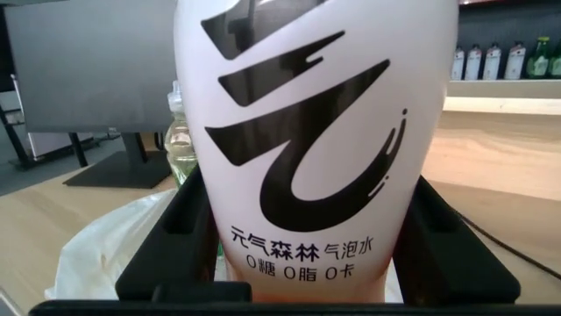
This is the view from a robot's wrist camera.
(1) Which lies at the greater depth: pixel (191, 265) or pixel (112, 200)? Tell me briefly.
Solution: Pixel (112, 200).
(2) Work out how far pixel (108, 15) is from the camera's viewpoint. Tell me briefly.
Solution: That's 58.1 cm.
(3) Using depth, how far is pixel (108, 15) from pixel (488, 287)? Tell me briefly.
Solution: About 72.4 cm apart.
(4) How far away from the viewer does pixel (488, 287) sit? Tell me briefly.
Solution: 6.4 cm.
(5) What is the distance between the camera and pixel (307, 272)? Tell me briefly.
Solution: Close to 7.7 cm.
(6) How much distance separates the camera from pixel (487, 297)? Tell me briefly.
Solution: It's about 6.4 cm away.
